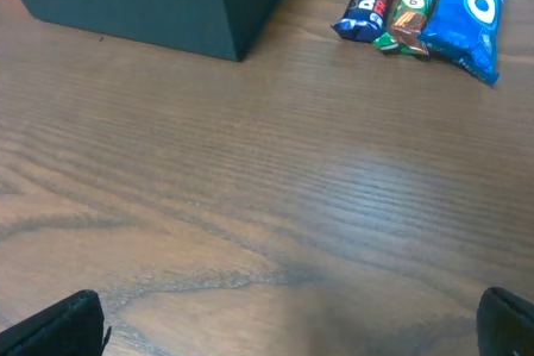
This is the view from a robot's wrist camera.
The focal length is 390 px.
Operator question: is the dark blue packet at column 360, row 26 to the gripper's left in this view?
nope
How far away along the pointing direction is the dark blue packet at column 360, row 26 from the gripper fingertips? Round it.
23 centimetres
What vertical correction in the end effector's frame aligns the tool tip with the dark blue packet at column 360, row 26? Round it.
up by 5 centimetres
